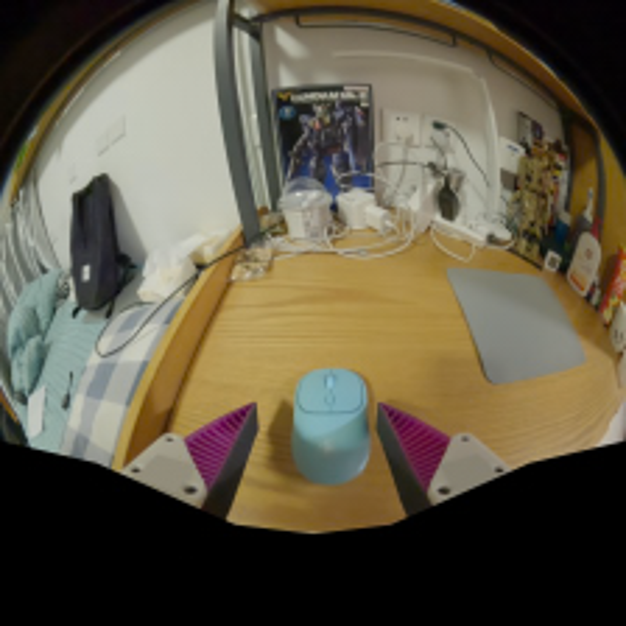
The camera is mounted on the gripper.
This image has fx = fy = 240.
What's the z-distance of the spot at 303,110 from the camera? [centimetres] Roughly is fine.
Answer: around 35 centimetres
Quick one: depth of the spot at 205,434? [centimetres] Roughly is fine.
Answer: around 11 centimetres
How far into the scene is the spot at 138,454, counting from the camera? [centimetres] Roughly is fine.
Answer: around 16 centimetres
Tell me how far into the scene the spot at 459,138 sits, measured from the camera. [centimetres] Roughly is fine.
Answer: around 38 centimetres
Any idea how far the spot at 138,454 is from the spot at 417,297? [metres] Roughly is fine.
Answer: around 0.38 metres
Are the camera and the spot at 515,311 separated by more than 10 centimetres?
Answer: yes
